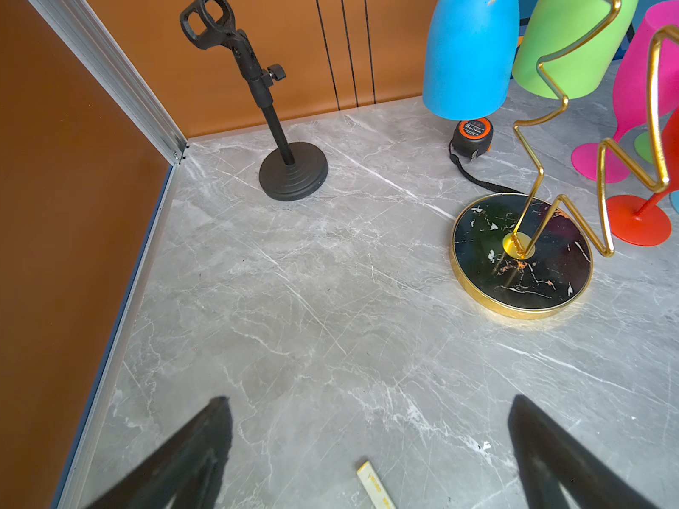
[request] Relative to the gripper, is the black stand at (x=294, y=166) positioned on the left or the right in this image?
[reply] left
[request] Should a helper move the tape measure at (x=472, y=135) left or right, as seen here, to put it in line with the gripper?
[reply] left
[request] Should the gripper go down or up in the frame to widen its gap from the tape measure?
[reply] down
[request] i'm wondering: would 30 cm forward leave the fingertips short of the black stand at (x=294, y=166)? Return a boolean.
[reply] true
